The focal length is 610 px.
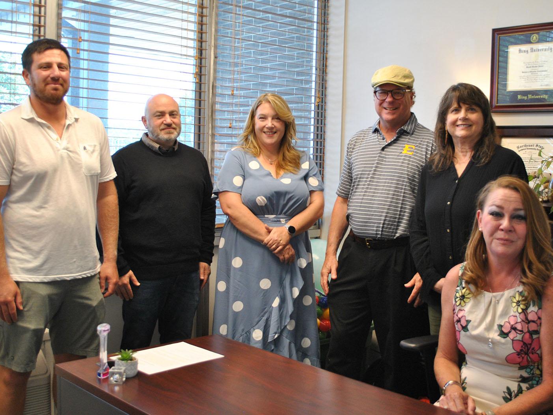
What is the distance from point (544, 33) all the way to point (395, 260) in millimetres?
1554

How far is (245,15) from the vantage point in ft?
12.6

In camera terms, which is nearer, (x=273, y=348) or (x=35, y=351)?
(x=35, y=351)

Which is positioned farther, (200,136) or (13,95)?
(200,136)

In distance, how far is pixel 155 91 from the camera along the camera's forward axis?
352cm

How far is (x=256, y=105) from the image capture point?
287 cm

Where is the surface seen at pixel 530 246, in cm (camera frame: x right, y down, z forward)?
(74, 11, 174)

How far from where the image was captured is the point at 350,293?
2.66 m

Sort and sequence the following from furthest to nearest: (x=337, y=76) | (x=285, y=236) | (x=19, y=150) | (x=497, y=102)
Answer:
(x=337, y=76)
(x=497, y=102)
(x=285, y=236)
(x=19, y=150)

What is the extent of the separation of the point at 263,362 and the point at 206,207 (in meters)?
1.25

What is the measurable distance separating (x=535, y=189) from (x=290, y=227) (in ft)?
4.04

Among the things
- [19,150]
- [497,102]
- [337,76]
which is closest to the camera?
[19,150]

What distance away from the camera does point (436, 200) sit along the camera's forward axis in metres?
2.34

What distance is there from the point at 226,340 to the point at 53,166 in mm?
919

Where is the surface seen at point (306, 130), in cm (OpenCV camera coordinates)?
(22, -55, 431)

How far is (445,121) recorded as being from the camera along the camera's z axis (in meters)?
2.44

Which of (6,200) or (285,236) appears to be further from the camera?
(285,236)

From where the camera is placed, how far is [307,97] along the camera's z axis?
14.1ft

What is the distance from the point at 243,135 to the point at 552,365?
5.67 ft

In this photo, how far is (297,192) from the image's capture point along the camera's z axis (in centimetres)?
280

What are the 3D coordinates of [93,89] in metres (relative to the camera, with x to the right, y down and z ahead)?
(-0.98, -0.63, 3.31)

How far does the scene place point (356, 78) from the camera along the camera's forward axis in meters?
4.17

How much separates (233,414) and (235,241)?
1378mm
